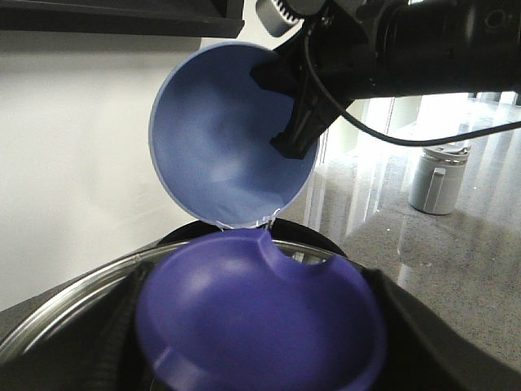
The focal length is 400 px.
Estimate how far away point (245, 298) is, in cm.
9.4
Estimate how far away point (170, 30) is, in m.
0.43
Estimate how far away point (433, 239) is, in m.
0.69
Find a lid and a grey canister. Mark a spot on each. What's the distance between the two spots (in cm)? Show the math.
Lid: pixel (214, 121), depth: about 36.2 cm
Grey canister: pixel (438, 177), depth: about 74.1 cm
Offset in the image plane: about 37.1 cm
Depth offset = 74.1 - 36.2 = 37.9 cm
Straight-line distance = sqrt(offset in the image plane^2 + depth offset^2) = sqrt(37.1^2 + 37.9^2) = 53.0 cm
